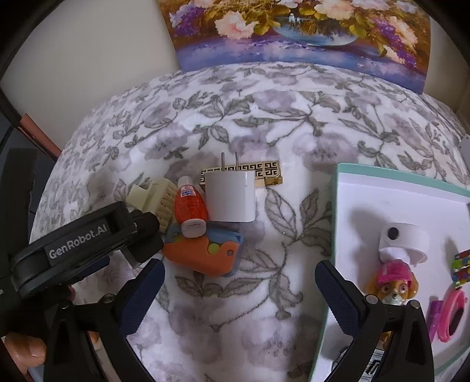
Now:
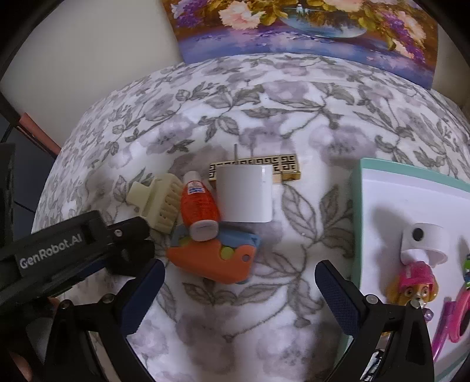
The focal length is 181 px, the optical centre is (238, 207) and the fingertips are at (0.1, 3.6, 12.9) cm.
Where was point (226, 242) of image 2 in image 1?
[213, 239]
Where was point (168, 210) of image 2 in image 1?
[163, 211]
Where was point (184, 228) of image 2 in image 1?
[177, 226]
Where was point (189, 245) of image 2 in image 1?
[181, 241]
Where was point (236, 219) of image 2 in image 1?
[222, 219]
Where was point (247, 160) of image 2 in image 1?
[234, 166]
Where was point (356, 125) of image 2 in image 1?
[340, 132]
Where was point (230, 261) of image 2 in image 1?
[216, 256]
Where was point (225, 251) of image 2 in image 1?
[212, 247]
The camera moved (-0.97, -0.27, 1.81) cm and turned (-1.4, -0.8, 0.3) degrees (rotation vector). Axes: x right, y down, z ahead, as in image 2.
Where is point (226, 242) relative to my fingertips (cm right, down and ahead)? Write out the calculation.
Match in image 1: (213, 239)
Lens distortion: small
Corrected for the turn = (213, 239) rotated by (1.4, 0.8, -0.3) degrees = (216, 235)
Parallax in x = 216 - 226 = -10 px
Pixels from centre = 216 - 238 = -22 px
Depth = (focal length * move right - pixels from centre * move ahead) / parallax = (181 * (-0.97) - (-22) * 1.81) / (-10) = (-175.57 - (-39.82)) / (-10) = -135.75 / (-10) = 13.6 cm
Right of the camera = (x - centre x) * depth / focal length = (226 - 238) * 13.6 / 181 = -0.9 cm
Down from the camera = (y - centre y) * depth / focal length = (242 - 207) * 13.6 / 181 = 2.6 cm
Offset = (right, down, depth) - fingertips = (-0.9, 2.6, 13.6) - (0.1, 3.6, 12.9) = (-1.0, -1.0, 0.7) cm
Is that point where the fingertips would close? maybe
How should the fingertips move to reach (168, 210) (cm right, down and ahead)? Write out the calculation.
Match in image 1: (163, 211)
Lens distortion: small
Corrected for the turn = (163, 211) rotated by (1.4, 0.8, -0.3) degrees = (166, 207)
Parallax in y = 207 - 210 = -3 px, too small to triangulate
Estimated depth: about 15.5 cm
Right of the camera: about -6.3 cm
Down from the camera: about 0.3 cm
Offset = (right, down, depth) - fingertips = (-6.3, 0.3, 15.5) - (0.1, 3.6, 12.9) = (-6.4, -3.3, 2.6) cm
Is that point where the fingertips would close? no
